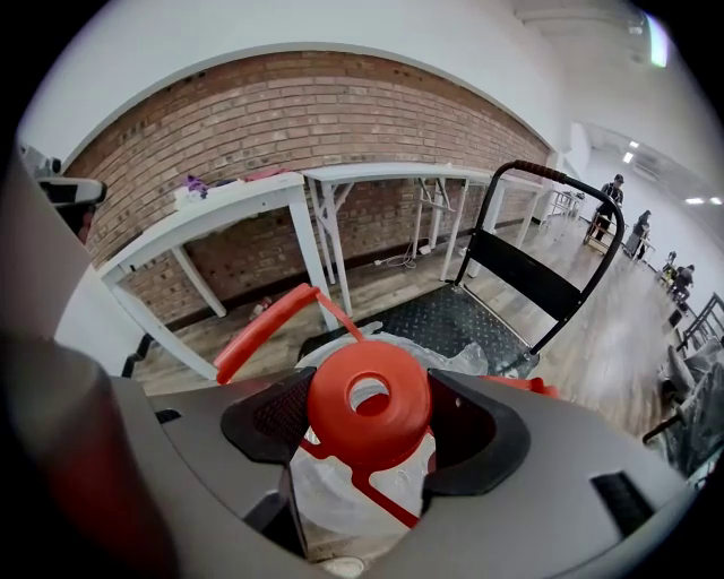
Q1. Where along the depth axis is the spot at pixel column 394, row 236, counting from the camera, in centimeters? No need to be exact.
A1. 135

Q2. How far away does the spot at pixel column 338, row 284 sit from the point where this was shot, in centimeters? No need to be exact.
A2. 123

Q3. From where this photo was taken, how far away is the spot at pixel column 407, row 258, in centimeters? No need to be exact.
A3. 143

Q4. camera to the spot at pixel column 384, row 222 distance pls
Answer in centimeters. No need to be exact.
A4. 123

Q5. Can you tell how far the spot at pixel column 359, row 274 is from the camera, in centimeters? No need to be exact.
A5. 130

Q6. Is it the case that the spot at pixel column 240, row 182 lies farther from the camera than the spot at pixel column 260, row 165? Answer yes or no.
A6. no

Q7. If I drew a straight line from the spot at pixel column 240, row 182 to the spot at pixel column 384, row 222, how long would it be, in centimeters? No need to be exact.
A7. 95

